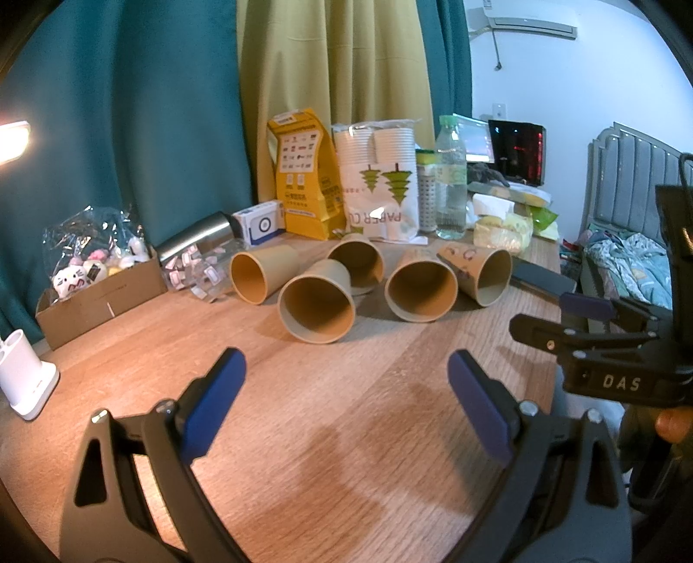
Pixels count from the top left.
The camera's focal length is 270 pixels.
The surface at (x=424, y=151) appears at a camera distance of 44 centimeters.
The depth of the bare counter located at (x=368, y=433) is 17 centimeters.
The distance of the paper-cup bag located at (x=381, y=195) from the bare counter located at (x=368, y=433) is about 38 centimeters.
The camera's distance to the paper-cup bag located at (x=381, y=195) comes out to 44 centimeters.
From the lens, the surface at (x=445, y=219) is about 47 centimeters away.
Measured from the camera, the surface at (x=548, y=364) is 19 centimeters away.
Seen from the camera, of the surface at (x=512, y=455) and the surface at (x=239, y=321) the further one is the surface at (x=239, y=321).
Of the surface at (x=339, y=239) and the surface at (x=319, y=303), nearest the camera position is the surface at (x=319, y=303).
